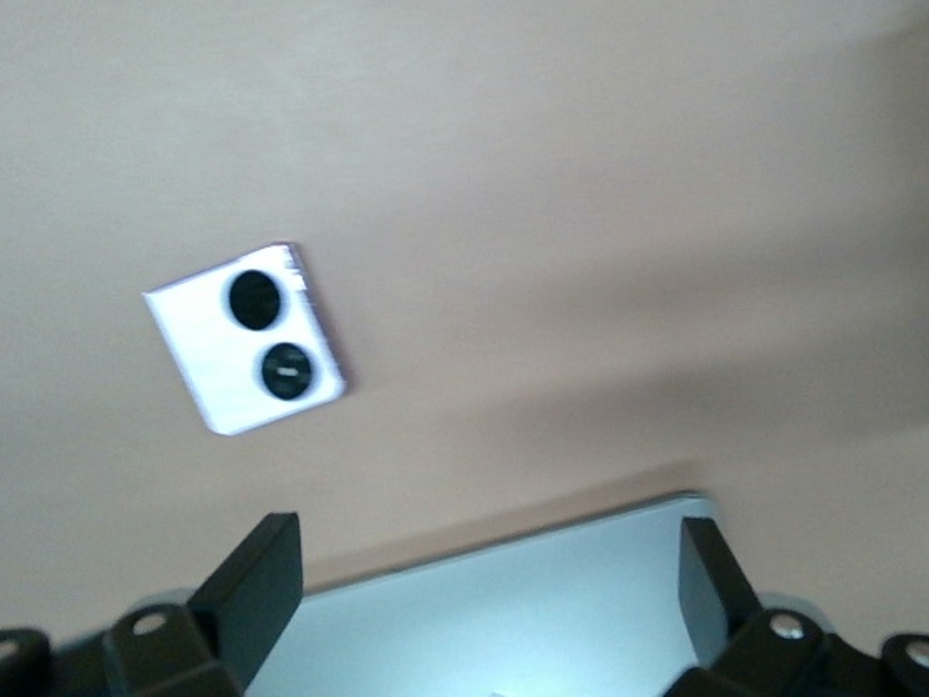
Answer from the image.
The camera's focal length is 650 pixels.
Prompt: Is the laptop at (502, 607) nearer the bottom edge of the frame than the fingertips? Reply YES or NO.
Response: YES

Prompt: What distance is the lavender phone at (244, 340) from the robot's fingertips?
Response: 22.9 centimeters

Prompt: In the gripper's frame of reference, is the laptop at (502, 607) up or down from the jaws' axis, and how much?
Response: 14.2 centimeters down

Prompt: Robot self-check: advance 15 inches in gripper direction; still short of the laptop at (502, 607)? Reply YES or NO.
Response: NO

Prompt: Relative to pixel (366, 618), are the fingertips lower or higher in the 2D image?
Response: higher

